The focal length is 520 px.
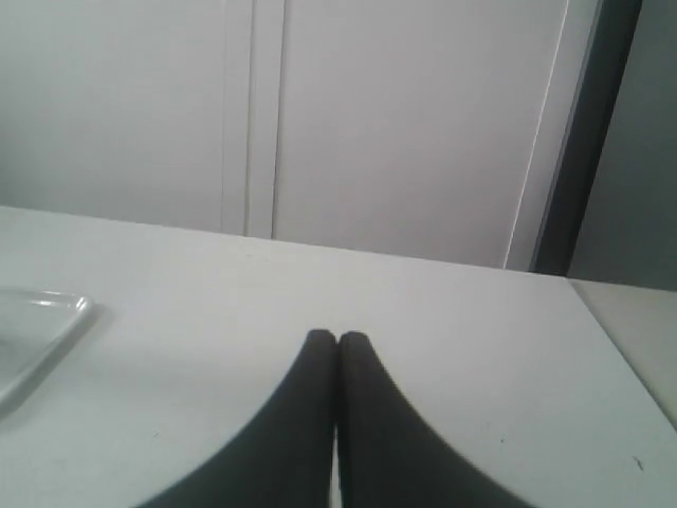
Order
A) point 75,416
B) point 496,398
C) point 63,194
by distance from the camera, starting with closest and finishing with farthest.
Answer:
point 75,416
point 496,398
point 63,194

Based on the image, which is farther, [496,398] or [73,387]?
[496,398]

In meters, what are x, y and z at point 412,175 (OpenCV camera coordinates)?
(0.170, -0.127, 1.179)

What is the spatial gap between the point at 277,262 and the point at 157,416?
31.8 centimetres

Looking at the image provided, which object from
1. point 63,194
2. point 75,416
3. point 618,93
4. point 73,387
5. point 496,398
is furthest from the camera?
point 63,194

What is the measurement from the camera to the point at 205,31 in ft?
3.650

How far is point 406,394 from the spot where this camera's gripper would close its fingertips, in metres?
0.379

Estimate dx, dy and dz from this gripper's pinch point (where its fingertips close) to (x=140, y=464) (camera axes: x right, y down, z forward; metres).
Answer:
(-0.139, 0.133, 0.252)

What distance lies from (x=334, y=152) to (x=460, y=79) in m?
0.310

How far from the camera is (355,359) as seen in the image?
0.101 meters

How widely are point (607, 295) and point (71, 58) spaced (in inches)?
45.22

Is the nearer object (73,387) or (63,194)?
(73,387)

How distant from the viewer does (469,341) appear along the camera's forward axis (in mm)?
572

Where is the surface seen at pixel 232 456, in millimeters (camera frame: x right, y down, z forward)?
(-14, 29, 69)

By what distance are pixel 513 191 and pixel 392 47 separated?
0.413 meters

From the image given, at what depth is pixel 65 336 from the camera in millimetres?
496

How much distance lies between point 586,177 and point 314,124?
59.1 cm

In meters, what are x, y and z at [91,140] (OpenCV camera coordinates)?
(-0.568, -0.210, 1.216)

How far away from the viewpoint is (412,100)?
1.122 metres

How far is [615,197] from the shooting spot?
3.394 feet

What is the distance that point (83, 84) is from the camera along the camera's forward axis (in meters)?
1.173

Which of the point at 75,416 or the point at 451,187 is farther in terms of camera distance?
the point at 451,187

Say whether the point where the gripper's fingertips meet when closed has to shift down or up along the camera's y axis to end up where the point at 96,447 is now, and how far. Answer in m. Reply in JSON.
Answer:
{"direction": "down", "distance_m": 0.125}

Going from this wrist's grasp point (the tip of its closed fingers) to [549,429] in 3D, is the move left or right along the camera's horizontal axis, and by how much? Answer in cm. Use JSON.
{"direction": "right", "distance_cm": 18.3}

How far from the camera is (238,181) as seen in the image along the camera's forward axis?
1.224m

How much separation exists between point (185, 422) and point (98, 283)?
10.46 inches

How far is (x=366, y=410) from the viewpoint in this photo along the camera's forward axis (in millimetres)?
83
